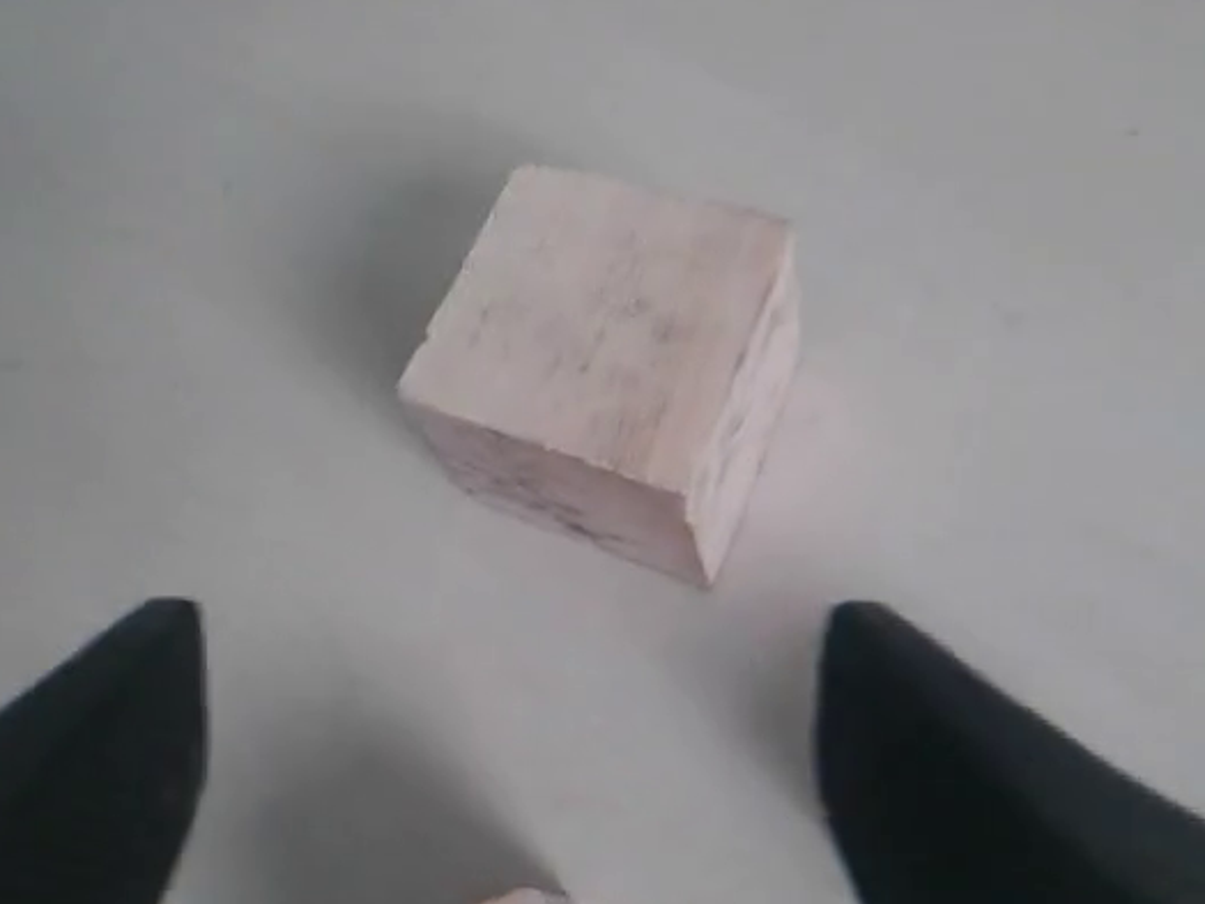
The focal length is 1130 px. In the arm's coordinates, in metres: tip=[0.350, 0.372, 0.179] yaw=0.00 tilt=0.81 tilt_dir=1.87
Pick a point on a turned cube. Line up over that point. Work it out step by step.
Turned cube: at (605, 369)
Spot straight below the gripper: (713, 785)
Error right in the image ≈ -0.011 m
Error up in the image ≈ 0.086 m
Image right, in the arm's axes = (cos(yaw), sin(yaw)) = (cos(0.00), sin(0.00)) = (1.000, 0.000)
Image up, in the arm's axes = (-sin(yaw), cos(yaw)) = (0.000, 1.000)
Move = error right · image right + error up · image up = -0.011 · (1.000, 0.000) + 0.086 · (0.000, 1.000) = (-0.011, 0.086) m
New position = tip + move = (0.350, 0.372) + (-0.011, 0.086) = (0.339, 0.458) m
Distance to move = √((-0.011)² + 0.086²) = 0.087 m
Lined up before the move (within 0.02 m)? 0.087 ≥ 0.02, so no
